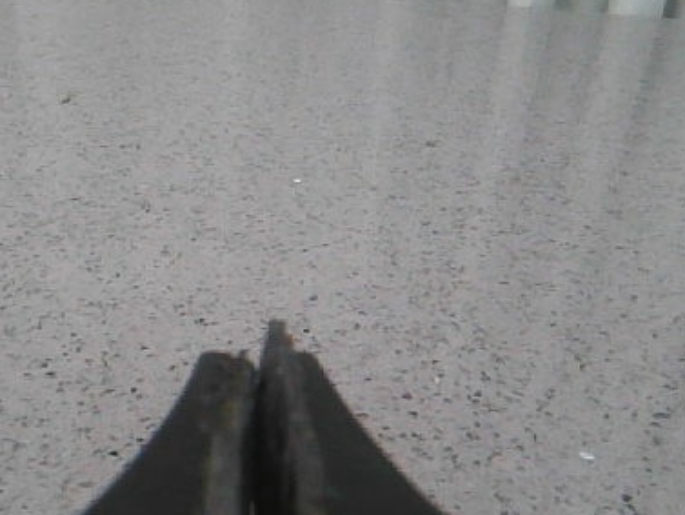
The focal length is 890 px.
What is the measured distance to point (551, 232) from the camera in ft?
1.193

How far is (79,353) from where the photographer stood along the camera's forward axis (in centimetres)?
25.2

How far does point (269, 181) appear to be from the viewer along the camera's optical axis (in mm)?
375

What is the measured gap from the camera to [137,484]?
8.3 cm

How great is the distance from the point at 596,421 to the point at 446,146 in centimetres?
20.5

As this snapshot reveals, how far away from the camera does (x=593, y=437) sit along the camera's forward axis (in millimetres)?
252

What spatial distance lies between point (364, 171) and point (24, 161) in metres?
0.146

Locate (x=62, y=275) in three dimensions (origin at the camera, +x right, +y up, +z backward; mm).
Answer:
(-92, -6, -287)

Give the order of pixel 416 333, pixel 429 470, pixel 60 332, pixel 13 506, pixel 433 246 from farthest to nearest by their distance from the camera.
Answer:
pixel 433 246 > pixel 416 333 > pixel 60 332 > pixel 429 470 > pixel 13 506

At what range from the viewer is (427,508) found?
8.3cm

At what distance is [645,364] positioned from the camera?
287 mm

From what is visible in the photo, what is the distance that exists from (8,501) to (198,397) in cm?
11.9

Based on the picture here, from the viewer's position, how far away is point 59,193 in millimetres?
340

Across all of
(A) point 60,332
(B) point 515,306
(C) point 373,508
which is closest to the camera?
(C) point 373,508

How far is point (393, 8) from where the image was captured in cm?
69.6

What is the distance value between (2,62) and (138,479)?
441 millimetres

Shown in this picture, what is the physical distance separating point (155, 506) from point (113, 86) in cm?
41.1

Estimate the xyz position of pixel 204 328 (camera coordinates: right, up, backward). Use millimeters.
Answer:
(-42, -22, -272)

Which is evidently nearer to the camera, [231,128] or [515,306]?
[515,306]

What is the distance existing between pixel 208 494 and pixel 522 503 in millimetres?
159

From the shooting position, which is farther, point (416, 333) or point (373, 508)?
point (416, 333)

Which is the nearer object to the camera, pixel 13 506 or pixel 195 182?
pixel 13 506

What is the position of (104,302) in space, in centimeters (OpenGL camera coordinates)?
(-7.5, -1.4, -27.7)
